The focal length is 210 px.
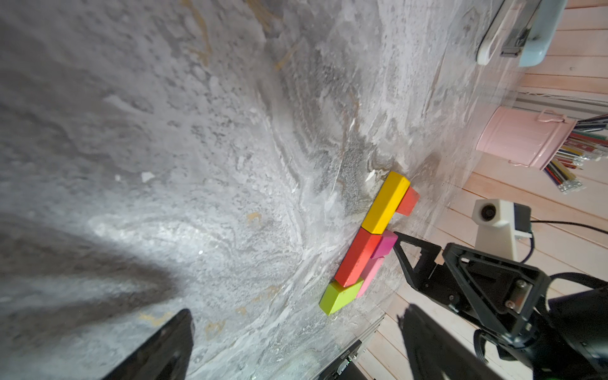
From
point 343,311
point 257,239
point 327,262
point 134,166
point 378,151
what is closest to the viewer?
point 134,166

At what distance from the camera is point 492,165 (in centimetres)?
62.0

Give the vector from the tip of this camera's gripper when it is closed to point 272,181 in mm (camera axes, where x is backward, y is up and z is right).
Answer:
(-14, 57, -13)

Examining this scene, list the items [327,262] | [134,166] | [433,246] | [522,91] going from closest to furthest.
[134,166], [327,262], [433,246], [522,91]

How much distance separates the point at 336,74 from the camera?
0.348ft

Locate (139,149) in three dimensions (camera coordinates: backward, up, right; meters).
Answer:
(-0.066, 0.013, -0.049)

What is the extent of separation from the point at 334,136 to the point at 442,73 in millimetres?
139

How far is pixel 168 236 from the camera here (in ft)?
0.28

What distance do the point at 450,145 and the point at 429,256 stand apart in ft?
0.51

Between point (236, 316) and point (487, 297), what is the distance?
219mm

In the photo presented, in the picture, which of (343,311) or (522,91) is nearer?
(343,311)

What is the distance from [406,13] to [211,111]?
0.407 feet

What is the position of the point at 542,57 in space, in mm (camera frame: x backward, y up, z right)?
(-196, 119, 225)

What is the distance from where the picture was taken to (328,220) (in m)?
0.17

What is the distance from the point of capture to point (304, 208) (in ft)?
0.45

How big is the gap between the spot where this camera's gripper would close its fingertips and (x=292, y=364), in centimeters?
22.8

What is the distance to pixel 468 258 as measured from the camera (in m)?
0.20

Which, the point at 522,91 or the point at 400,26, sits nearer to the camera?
the point at 400,26

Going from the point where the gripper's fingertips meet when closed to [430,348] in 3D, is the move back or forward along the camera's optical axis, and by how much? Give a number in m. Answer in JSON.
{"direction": "back", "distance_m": 0.018}

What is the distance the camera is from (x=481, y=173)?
0.63m

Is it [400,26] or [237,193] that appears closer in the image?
[237,193]

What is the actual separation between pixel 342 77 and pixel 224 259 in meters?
0.11

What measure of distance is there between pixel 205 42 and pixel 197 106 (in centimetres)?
1.8

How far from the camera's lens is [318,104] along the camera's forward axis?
0.350 ft

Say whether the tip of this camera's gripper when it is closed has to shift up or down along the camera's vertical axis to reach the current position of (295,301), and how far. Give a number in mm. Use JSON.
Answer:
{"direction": "down", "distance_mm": 39}

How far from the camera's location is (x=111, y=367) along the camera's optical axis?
93 mm

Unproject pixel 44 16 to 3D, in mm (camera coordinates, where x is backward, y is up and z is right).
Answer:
(-45, 35, -53)
